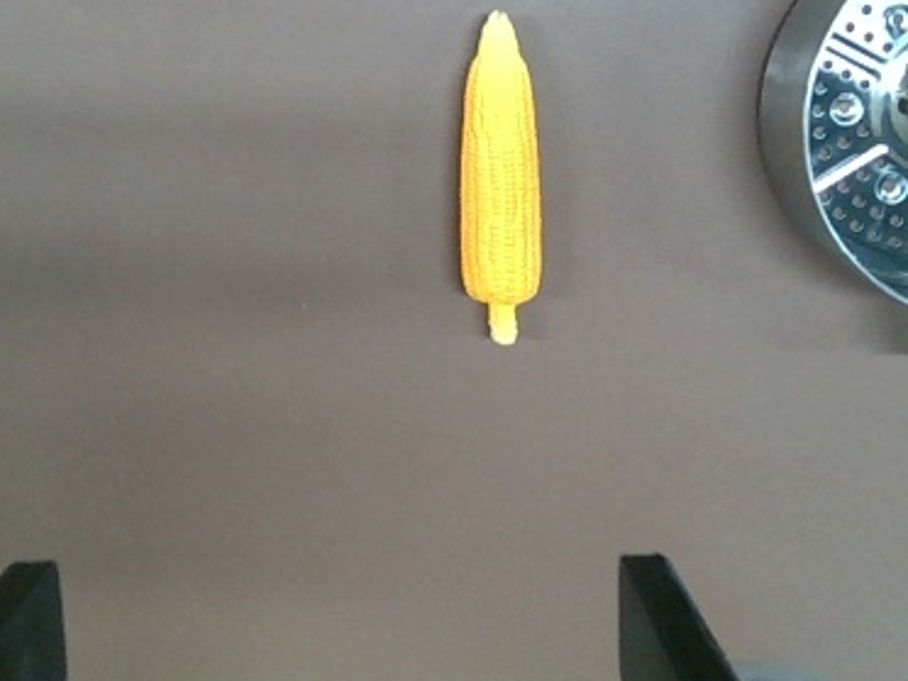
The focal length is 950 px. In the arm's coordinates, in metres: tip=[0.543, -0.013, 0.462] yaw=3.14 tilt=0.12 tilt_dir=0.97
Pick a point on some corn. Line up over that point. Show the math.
Corn: at (501, 169)
Spot straight below the gripper: (430, 167)
Gap right in the image ≈ 0.045 m
Gap up in the image ≈ 0.004 m
Image right, in the arm's axes = (cos(yaw), sin(yaw)) = (cos(3.14), sin(3.14)) = (-1.000, 0.002)
Image up, in the arm's axes = (-sin(yaw), cos(yaw)) = (-0.002, -1.000)
Move = gap right × image right + gap up × image up = 0.045 × (-1.000, 0.002) + 0.004 × (-0.002, -1.000) = (-0.045, -0.004) m
Goal = tip + move = (0.543, -0.013) + (-0.045, -0.004) = (0.498, -0.017) m
Distance to move = √((-0.045)² + (-0.004)²) = 0.045 m
Lined up before the move (within 0.02 m)? 0.045 ≥ 0.02, so no
